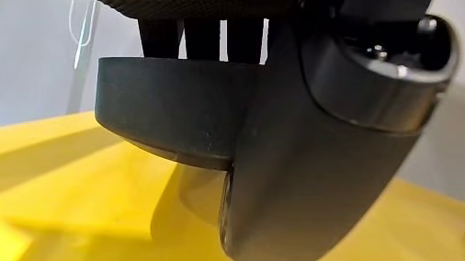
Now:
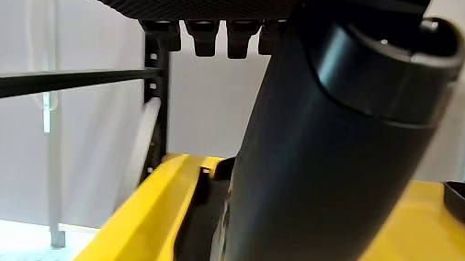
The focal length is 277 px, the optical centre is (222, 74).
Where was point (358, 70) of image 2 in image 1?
on the gripper
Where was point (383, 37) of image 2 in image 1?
on the gripper
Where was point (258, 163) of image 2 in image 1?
on the gripper
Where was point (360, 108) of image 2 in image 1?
on the gripper
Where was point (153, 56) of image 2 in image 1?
out of view
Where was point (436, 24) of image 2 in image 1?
on the gripper
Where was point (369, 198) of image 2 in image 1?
on the gripper
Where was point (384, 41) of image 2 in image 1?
on the gripper
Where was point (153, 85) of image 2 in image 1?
hidden
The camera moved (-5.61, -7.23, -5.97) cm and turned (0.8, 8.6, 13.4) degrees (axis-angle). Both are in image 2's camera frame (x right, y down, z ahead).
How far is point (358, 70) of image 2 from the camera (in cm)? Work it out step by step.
Match in image 1: it moves with the camera, so can't triangulate
Depth by eye: about 6.1 cm
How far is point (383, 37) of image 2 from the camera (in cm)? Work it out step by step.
Match in image 1: it moves with the camera, so can't triangulate
Depth by eye: about 6.2 cm
